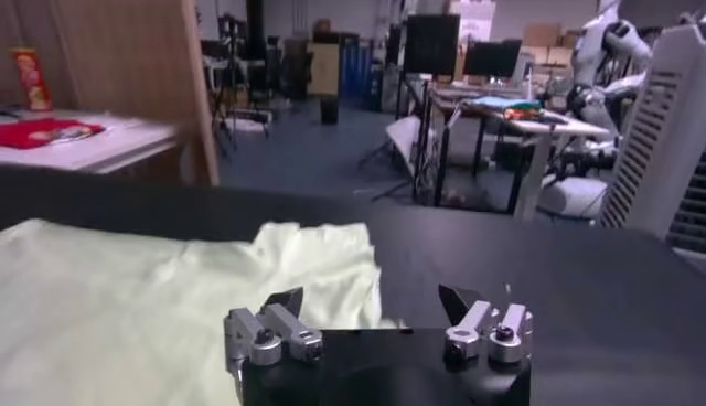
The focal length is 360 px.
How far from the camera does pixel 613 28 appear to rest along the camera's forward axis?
84.58 inches

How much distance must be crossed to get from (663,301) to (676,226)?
2.367ft

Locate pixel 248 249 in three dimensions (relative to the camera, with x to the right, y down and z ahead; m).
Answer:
(-0.139, 0.053, 0.474)

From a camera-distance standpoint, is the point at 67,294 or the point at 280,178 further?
the point at 280,178

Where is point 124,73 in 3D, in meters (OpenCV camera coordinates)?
(-0.919, -0.539, 1.431)

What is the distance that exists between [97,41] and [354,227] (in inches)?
56.69

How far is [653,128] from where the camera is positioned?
1.03m

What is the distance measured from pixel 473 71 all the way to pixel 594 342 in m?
3.76

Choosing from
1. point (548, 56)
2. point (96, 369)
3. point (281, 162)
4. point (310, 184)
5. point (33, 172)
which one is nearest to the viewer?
point (96, 369)

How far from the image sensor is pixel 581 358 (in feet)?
1.14

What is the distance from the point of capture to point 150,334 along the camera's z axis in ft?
1.12

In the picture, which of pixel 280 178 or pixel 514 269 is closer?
pixel 514 269

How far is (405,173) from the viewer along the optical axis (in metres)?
3.38

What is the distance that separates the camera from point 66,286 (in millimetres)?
401

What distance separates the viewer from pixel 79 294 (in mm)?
390

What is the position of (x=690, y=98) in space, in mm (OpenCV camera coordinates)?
(812, -267, 873)

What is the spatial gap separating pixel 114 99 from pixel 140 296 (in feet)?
4.65

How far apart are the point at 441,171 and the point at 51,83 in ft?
6.46

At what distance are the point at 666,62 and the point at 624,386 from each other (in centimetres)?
110.3

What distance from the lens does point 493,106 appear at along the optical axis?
1763 millimetres

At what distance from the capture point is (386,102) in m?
6.29

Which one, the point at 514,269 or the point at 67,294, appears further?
the point at 514,269

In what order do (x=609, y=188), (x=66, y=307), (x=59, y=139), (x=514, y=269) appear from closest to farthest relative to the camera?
(x=66, y=307), (x=514, y=269), (x=59, y=139), (x=609, y=188)
